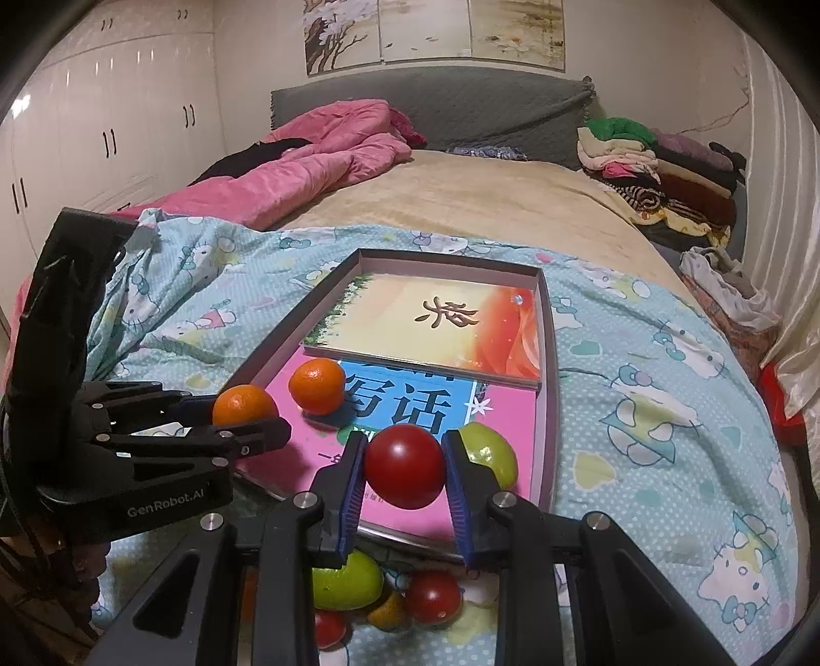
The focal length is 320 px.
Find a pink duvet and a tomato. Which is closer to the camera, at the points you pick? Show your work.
Pink duvet: pixel (269, 195), depth ≈ 55.3 cm
Tomato: pixel (405, 470), depth ≈ 9.8 cm
Depths: 9.8 < 55.3
Answer: tomato
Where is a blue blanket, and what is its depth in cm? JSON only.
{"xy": [667, 442], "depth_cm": 17.2}
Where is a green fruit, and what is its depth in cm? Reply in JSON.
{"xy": [485, 447], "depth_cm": 15.6}
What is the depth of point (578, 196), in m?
0.73
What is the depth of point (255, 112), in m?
1.71
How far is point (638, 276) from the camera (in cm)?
39.7
